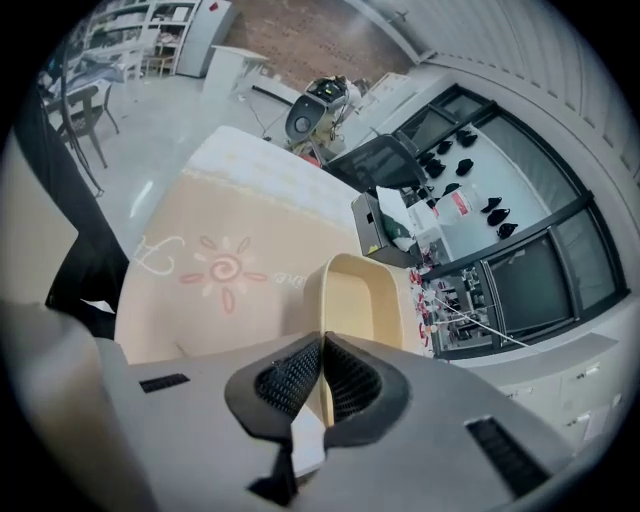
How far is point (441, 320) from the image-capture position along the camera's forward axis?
1555mm

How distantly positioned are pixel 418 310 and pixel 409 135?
3361 millimetres

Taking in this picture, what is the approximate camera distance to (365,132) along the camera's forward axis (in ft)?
8.60

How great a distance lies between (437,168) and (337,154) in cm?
162.4

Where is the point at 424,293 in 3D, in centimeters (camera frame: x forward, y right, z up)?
(158.6, 122.7, -41.4)

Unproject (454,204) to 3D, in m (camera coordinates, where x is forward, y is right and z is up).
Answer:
(1.080, 1.214, 0.498)

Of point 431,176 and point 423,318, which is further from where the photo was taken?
point 431,176

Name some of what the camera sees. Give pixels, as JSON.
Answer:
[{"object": "tabletop", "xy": [231, 224]}, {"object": "container", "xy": [365, 298]}]

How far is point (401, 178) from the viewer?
81.0cm

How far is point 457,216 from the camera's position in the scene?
1098 mm

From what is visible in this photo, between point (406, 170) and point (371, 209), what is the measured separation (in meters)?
0.54

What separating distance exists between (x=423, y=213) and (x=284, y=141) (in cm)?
218.1

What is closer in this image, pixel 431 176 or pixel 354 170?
pixel 354 170

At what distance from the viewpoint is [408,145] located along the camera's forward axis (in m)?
2.31

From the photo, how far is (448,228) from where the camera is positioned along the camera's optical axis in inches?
65.97

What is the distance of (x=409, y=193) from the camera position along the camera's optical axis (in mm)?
2175

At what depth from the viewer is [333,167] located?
78.0 cm
